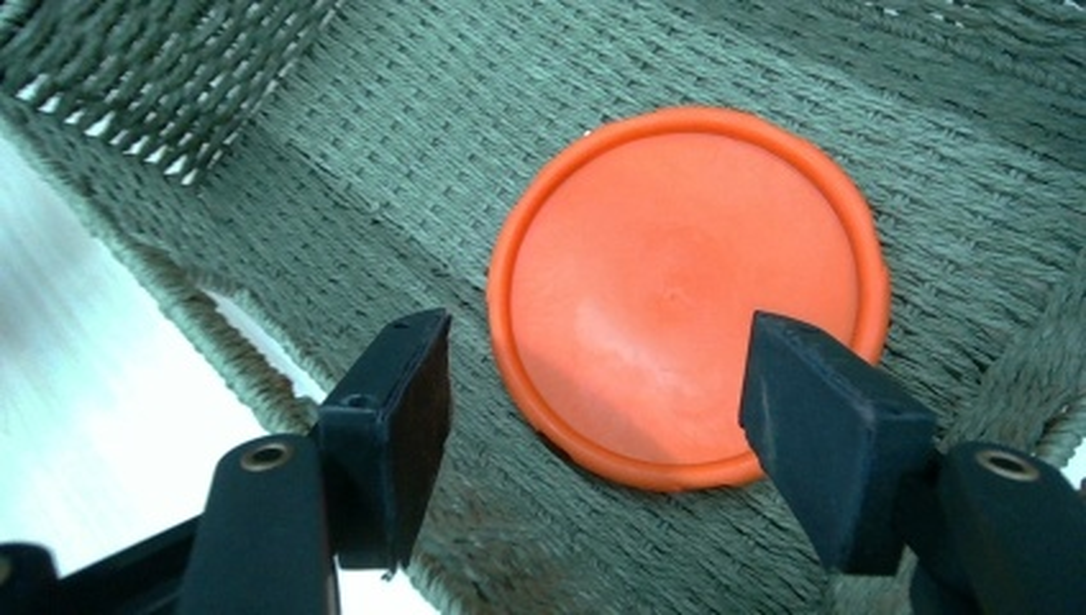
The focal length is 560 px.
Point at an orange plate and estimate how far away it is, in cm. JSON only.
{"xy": [687, 224], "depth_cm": 22.6}
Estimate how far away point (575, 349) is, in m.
0.225
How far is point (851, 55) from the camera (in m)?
0.236
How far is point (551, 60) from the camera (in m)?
0.282
